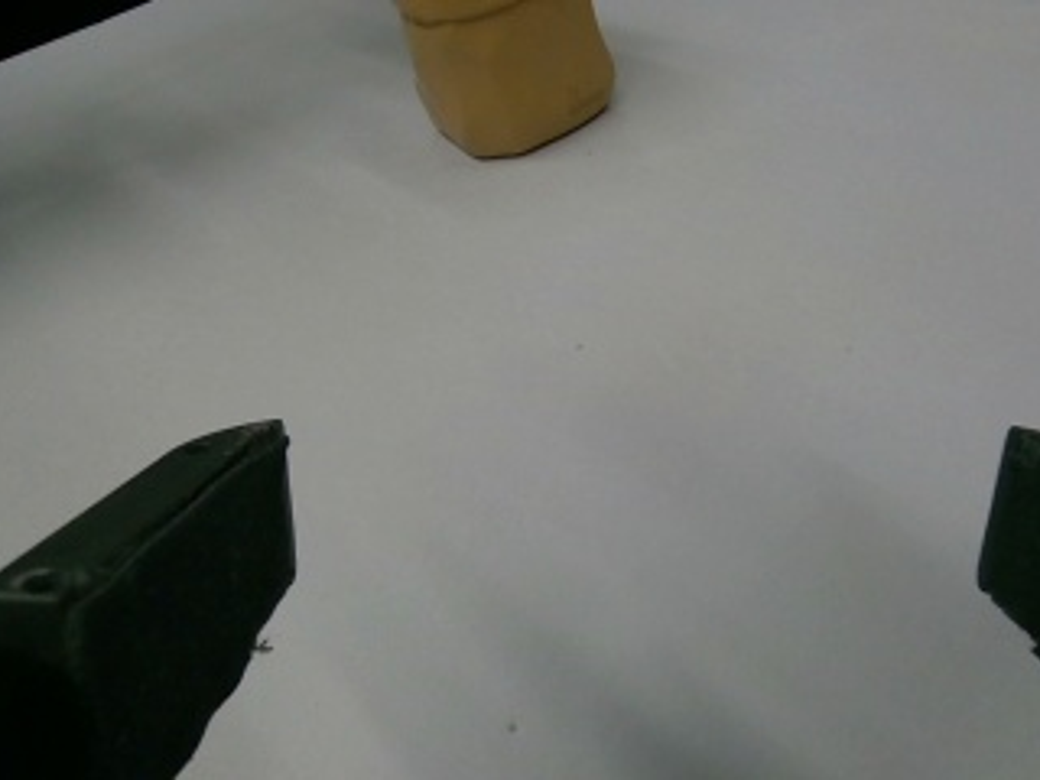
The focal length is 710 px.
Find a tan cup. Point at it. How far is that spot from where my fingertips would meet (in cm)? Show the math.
Where the fingertips would meet: at (620, 431), depth: about 11.2 cm
Tan cup: at (505, 63), depth: about 26.8 cm
Forward = object depth - fingertip depth = 26.8 - 11.2 = 15.6 cm
Right of the fingertips: about -3.1 cm
Down from the fingertips: about -13.1 cm
Straight-line distance = sqrt(forward^2 + right^2 + down^2) = sqrt(15.6^2 + (-3.1)^2 + (-13.1)^2) = 20.6 cm
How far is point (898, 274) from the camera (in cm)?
21.1
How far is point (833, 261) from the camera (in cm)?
22.0
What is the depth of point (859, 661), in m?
0.143
